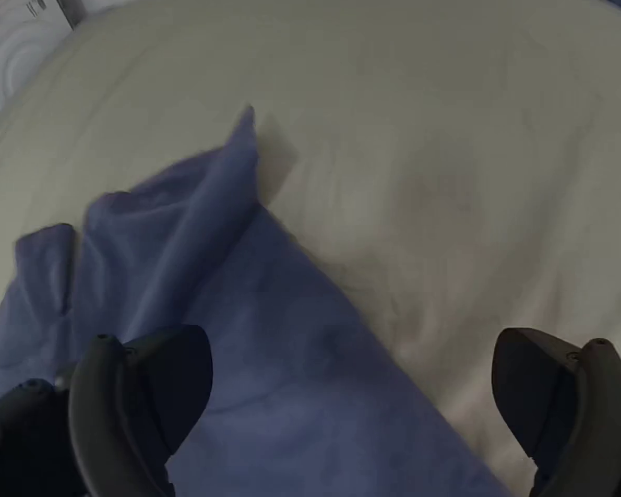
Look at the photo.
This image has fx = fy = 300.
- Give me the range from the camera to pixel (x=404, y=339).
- about 12.5 centimeters
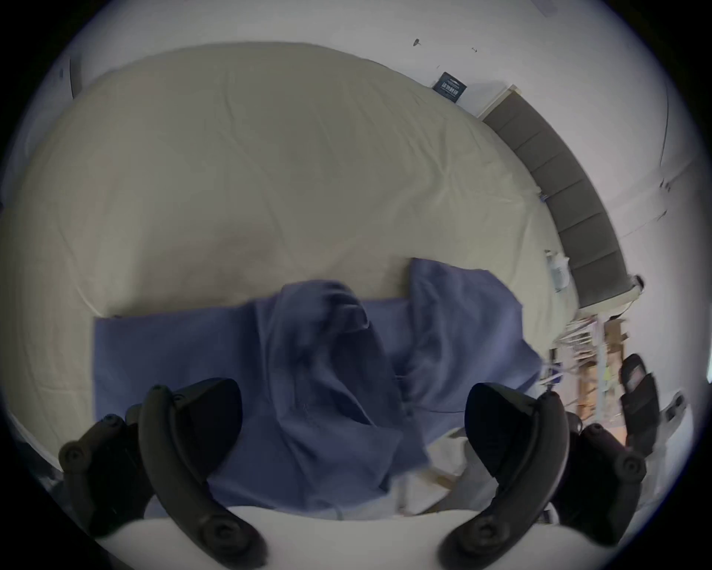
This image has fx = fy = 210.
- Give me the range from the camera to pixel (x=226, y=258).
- about 13.0 centimeters
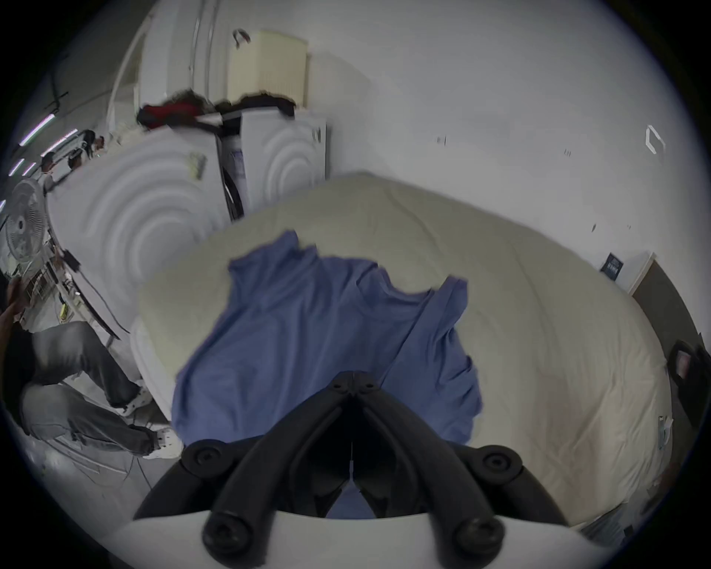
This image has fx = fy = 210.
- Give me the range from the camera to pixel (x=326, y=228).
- about 51.7 centimeters
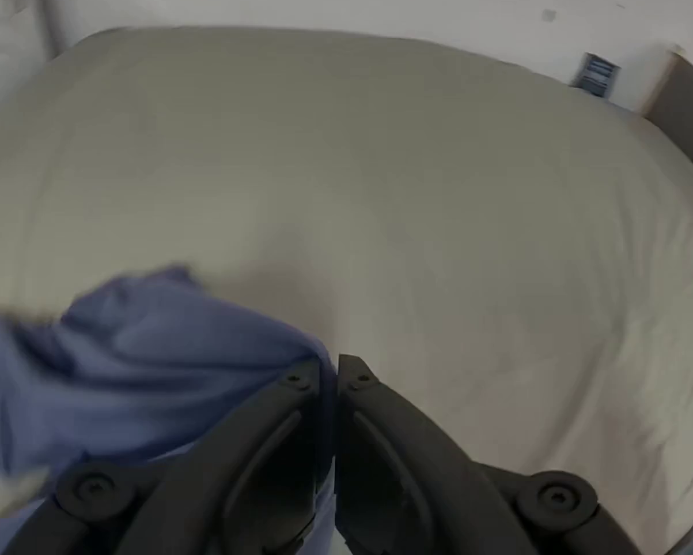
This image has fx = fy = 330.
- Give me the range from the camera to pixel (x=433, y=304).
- about 29.5 centimeters
